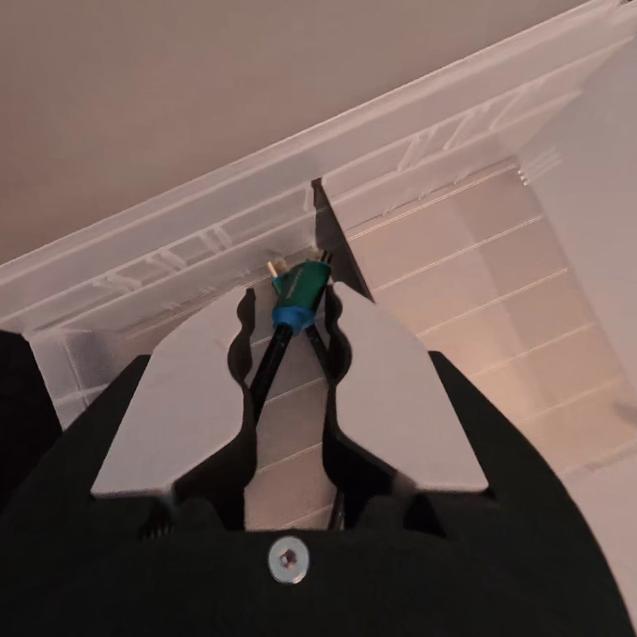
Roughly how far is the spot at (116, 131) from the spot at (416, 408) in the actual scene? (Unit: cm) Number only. 24.4
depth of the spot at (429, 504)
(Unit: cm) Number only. 6.3
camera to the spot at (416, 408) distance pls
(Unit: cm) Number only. 8.1
